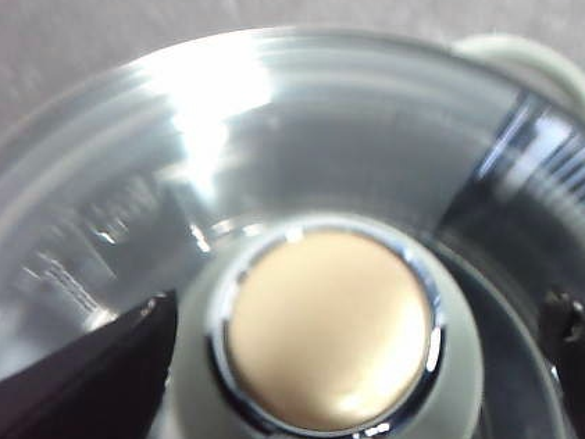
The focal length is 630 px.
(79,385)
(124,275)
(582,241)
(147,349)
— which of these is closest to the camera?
(79,385)

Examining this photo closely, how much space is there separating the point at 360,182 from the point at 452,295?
10.1cm

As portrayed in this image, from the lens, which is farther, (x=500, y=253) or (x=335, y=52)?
(x=500, y=253)

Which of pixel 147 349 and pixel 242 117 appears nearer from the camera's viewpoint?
pixel 147 349

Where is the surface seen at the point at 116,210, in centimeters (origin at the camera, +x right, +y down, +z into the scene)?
(-5.8, -0.3, 21.9)

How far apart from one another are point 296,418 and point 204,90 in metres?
0.132

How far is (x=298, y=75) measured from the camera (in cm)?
22.6

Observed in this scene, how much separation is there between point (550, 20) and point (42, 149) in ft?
1.099

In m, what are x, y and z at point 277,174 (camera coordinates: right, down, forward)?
(-0.006, -0.017, 0.241)

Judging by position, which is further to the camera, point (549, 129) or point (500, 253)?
point (500, 253)

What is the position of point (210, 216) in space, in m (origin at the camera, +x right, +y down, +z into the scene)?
(-0.030, -0.001, 0.240)

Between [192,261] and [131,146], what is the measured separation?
5.2cm

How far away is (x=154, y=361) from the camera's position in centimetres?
12.2

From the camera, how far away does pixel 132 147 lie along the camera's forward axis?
0.214 metres

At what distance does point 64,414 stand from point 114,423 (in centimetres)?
1.6

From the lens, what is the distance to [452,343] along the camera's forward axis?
143 millimetres

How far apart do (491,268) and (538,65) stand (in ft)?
0.280

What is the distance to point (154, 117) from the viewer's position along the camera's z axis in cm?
21.6

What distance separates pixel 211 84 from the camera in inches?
8.67

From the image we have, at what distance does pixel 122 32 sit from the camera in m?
0.405

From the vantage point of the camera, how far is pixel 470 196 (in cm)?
23.7

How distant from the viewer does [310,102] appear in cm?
22.9

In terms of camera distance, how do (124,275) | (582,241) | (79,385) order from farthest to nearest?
1. (124,275)
2. (582,241)
3. (79,385)
